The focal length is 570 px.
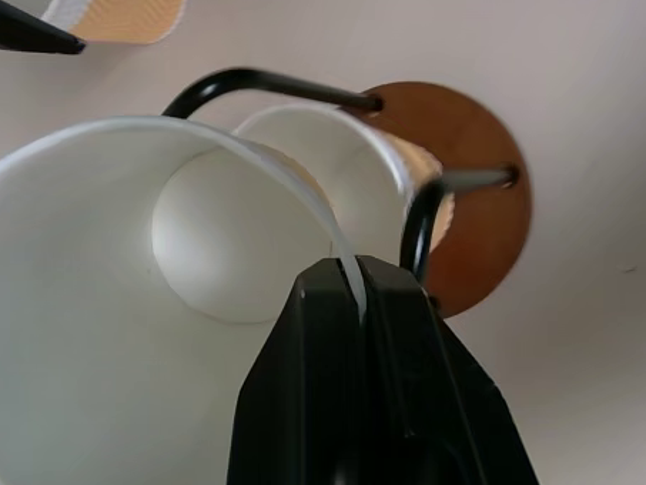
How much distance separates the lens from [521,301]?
0.818ft

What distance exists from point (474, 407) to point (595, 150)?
0.194 metres

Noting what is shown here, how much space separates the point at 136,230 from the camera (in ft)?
0.483

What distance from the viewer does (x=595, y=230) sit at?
23.2cm

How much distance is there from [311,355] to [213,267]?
94 mm

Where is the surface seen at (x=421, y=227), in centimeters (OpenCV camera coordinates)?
(2.3, -0.4, 13.4)

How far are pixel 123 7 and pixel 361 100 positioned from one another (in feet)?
0.391

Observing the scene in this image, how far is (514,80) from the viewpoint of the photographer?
232 millimetres

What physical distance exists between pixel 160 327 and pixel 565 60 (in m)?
0.183

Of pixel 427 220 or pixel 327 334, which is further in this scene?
pixel 427 220

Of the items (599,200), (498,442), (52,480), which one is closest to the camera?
(498,442)

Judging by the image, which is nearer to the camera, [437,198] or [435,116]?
[437,198]

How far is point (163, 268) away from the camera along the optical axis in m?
0.157

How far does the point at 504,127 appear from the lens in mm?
236

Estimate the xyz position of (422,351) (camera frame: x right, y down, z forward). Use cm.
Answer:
(1.2, 1.3, 6.8)

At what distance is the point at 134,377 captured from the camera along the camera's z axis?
0.421ft

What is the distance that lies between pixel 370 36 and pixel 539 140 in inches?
3.35

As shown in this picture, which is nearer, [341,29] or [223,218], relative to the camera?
[223,218]

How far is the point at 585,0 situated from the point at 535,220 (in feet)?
0.285

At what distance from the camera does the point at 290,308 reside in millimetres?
75

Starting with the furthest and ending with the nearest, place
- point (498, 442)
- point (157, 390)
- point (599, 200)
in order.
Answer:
point (599, 200) > point (157, 390) > point (498, 442)

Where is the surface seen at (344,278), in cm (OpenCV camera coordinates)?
(0.3, 0.5, 8.2)

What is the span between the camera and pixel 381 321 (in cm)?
7.1
